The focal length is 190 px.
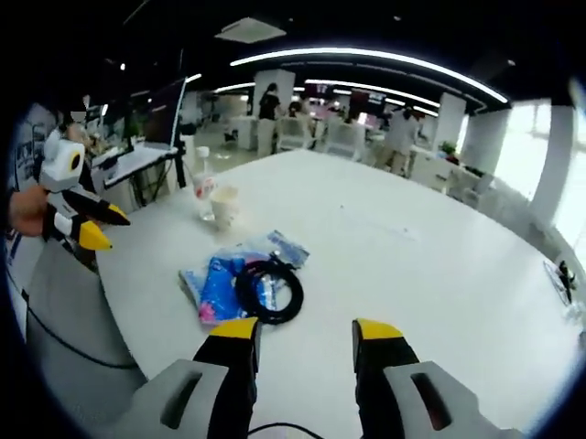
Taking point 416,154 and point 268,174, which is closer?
point 268,174

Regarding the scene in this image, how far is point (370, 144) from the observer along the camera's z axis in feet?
8.948

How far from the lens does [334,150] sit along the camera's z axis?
261.0cm

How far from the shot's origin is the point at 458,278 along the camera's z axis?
0.350 meters

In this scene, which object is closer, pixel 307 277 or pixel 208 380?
pixel 208 380

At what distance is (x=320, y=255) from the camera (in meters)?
0.387

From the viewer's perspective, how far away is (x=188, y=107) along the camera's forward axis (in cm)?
348.9

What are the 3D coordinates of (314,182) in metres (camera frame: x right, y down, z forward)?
(0.045, -0.173, 0.705)

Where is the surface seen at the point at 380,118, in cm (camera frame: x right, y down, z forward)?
(132.8, -188.5, 272.8)

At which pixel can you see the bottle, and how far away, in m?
[202,183], 0.386 m

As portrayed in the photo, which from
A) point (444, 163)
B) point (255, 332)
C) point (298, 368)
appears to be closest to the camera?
point (255, 332)

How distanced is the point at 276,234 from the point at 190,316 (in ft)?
0.753

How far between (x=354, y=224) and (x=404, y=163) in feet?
8.803

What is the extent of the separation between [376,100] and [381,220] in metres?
3.117

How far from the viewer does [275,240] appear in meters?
0.385

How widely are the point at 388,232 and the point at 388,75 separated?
5385 millimetres

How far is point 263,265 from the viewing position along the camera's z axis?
0.308 meters

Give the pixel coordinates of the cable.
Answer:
[269, 292]

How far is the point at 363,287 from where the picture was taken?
326 millimetres
